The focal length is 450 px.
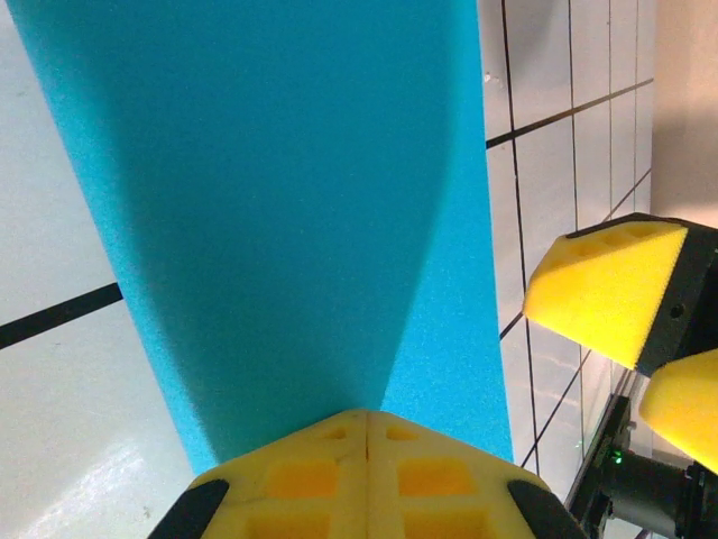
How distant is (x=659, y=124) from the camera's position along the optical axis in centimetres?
56.1

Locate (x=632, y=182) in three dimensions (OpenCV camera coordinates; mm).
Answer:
(283, -92, 453)

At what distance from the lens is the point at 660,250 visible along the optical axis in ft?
0.50

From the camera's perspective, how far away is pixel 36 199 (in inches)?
3.16

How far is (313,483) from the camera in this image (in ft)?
0.24

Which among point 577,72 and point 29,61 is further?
point 577,72

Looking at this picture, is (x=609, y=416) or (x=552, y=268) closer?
(x=552, y=268)

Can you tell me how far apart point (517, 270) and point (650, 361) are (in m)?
0.09

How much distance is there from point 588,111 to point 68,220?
34.5 cm

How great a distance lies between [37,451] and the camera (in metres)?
0.08

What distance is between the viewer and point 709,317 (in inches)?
6.48

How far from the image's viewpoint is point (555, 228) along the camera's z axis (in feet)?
0.95

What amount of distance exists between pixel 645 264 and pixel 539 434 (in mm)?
183

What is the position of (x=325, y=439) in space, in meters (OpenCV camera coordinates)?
(-0.005, 0.029, 0.078)

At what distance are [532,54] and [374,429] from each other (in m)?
0.23

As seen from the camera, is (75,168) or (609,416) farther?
(609,416)

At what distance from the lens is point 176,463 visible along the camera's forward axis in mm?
105
